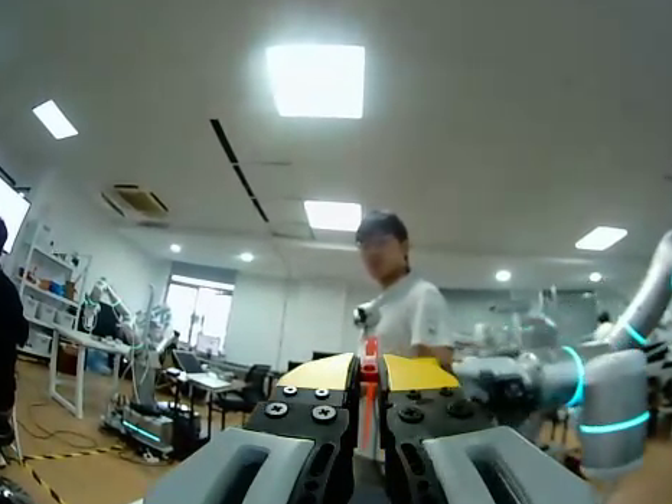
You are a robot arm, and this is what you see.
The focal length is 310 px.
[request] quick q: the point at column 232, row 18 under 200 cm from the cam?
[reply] yes
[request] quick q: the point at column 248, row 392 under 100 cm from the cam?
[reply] no
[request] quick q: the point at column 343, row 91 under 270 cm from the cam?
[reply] yes
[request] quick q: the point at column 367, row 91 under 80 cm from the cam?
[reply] no
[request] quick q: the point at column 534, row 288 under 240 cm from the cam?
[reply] no
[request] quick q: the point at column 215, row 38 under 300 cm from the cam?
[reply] yes
